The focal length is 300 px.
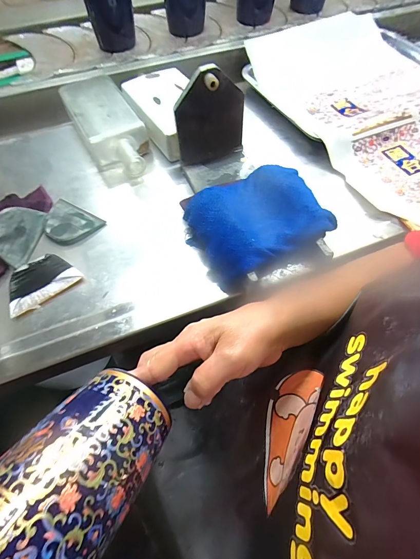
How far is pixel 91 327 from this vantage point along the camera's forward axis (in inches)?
13.26

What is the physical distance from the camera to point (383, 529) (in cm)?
13.2

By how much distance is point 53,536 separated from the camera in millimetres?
151

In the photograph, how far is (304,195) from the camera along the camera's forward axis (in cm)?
36.1

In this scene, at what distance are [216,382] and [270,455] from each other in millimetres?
126

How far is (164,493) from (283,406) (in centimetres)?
16.0

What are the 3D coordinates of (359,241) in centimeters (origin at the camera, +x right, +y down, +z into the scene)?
(21.9, -5.5, 44.5)

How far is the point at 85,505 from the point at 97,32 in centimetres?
75.5

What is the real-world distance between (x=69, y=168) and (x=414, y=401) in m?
0.520

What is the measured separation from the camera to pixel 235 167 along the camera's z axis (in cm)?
45.3

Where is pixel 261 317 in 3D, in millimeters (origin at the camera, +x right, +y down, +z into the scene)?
(41, 31, 244)

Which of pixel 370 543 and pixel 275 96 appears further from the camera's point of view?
pixel 275 96

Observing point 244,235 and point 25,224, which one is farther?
point 25,224

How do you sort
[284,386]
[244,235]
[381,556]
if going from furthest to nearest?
[244,235], [284,386], [381,556]

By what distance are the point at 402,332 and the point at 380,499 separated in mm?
94

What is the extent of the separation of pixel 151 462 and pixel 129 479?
2.1 cm

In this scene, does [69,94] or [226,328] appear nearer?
[226,328]

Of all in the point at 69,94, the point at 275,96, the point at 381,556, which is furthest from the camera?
the point at 275,96

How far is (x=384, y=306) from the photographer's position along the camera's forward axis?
22.1 cm

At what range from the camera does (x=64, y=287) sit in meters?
0.365

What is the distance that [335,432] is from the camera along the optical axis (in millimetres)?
175

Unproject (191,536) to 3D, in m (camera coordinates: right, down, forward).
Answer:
(-0.017, 0.241, 0.286)

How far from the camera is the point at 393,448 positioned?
0.131m
